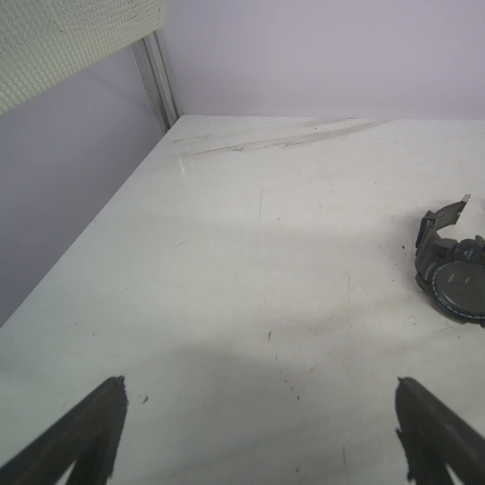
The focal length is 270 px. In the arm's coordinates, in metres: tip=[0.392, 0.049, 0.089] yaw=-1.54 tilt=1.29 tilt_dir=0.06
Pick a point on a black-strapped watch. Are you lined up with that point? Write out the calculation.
Black-strapped watch: at (475, 281)
Where the gripper would land if lowered straight down: (274, 446)
Error right in the picture ~ 0.121 m
Error up in the picture ~ 0.064 m
Picture right, in the arm's axes = (cos(yaw), sin(yaw)) = (cos(-1.54), sin(-1.54)) = (0.031, -1.000)
Picture up, in the arm's axes = (-sin(yaw), cos(yaw)) = (1.000, 0.031)
Move = error right * picture right + error up * picture up = 0.121 * (0.031, -1.000) + 0.064 * (1.000, 0.031) = (0.068, -0.119) m
New position = tip + move = (0.392, 0.049) + (0.068, -0.119) = (0.460, -0.070) m
Distance to move = sqrt(0.068**2 + (-0.119)**2) = 0.137 m
Lined up (within 0.02 m)? 0.137 >= 0.02, so no
